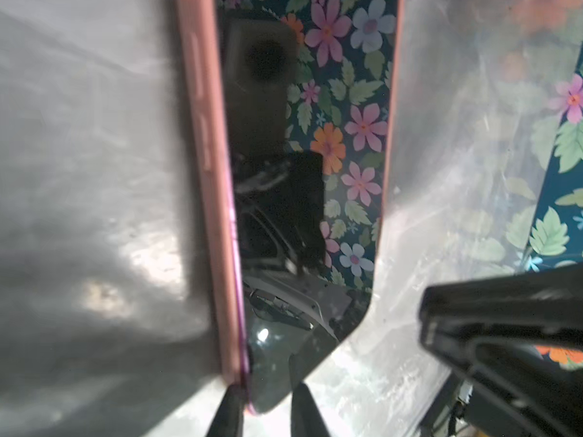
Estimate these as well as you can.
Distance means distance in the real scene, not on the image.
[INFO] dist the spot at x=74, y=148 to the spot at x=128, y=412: 6 centimetres
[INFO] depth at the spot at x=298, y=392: 9 centimetres
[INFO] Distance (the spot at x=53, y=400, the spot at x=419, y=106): 17 centimetres
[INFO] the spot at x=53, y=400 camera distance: 7 centimetres
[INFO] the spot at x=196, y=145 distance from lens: 8 centimetres
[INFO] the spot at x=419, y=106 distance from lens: 16 centimetres
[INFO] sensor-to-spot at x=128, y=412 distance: 8 centimetres
